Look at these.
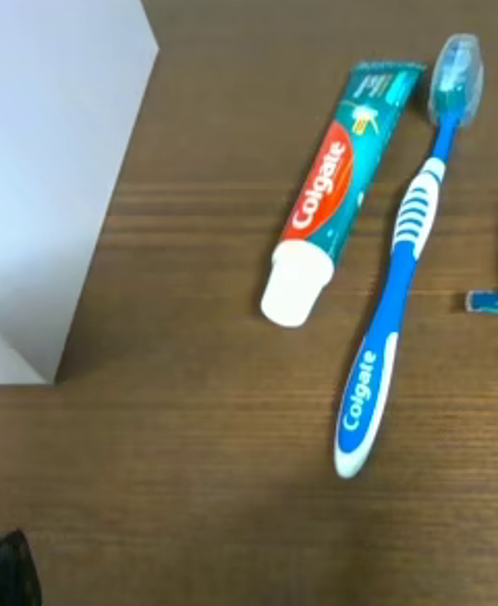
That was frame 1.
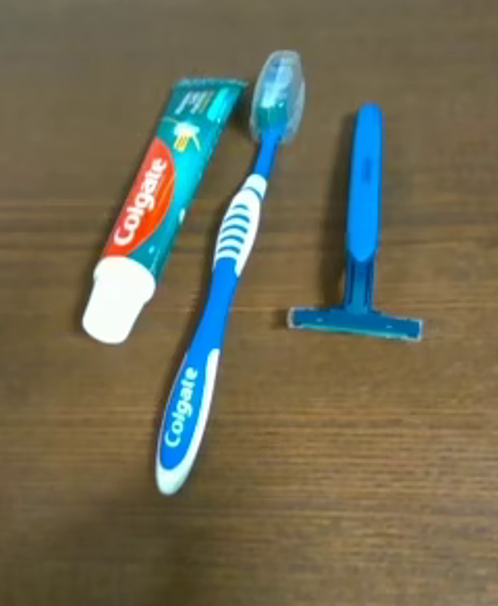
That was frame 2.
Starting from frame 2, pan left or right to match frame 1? Left.
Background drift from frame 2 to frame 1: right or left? Right.
